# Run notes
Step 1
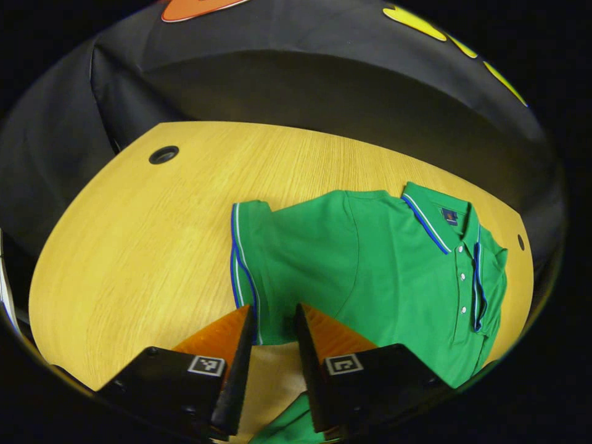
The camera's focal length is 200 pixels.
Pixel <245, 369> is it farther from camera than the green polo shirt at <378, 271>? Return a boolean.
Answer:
false
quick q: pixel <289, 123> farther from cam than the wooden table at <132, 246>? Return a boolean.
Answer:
true
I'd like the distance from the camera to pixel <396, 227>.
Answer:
7.9 in
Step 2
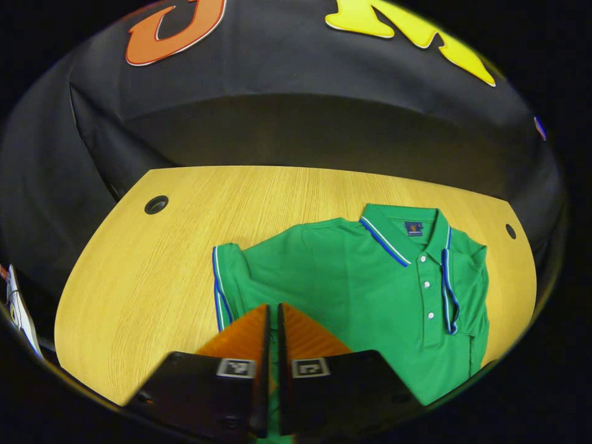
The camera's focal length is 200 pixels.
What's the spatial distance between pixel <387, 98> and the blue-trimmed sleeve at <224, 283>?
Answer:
15.0 in
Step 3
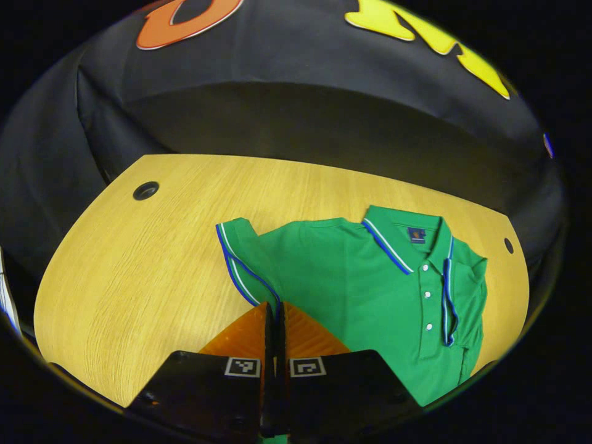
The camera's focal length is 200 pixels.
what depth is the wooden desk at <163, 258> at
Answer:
7.2 in
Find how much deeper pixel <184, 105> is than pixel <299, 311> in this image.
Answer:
5.3 in
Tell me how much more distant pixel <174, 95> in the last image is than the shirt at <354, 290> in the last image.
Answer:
2.0 in
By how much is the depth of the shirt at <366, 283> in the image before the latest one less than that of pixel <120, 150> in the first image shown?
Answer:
7.0 in
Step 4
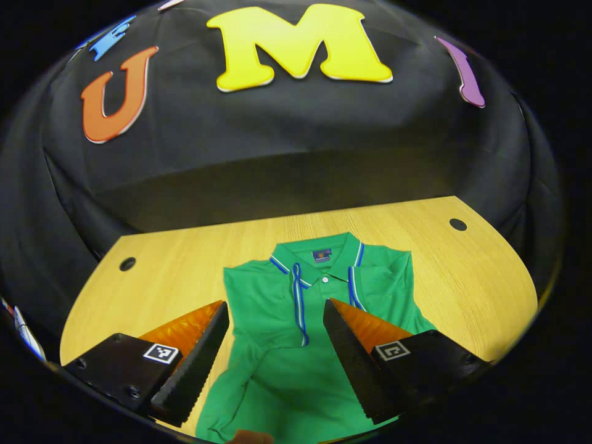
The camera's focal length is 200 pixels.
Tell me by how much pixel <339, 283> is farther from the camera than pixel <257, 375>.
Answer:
4.6 in
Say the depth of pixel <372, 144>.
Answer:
13.9 in
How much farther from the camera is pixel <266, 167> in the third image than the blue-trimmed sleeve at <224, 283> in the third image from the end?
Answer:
5.0 in
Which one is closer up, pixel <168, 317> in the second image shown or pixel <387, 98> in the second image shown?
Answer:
pixel <168, 317> in the second image shown
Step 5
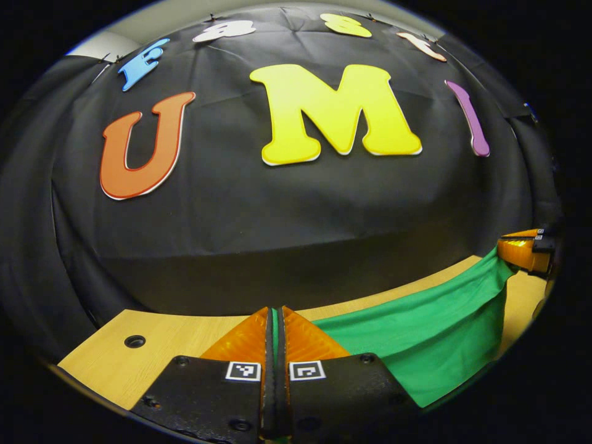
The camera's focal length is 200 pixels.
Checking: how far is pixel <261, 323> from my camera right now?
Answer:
4.3 in
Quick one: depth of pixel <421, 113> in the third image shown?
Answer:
8.8 in
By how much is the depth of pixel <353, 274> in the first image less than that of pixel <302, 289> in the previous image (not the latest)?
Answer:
4.4 in
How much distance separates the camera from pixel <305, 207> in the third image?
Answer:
10.5 in
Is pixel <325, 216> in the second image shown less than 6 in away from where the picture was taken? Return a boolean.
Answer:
false
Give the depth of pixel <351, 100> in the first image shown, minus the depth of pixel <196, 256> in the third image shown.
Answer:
2.3 in
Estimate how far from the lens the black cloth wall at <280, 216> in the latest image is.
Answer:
13.6 in
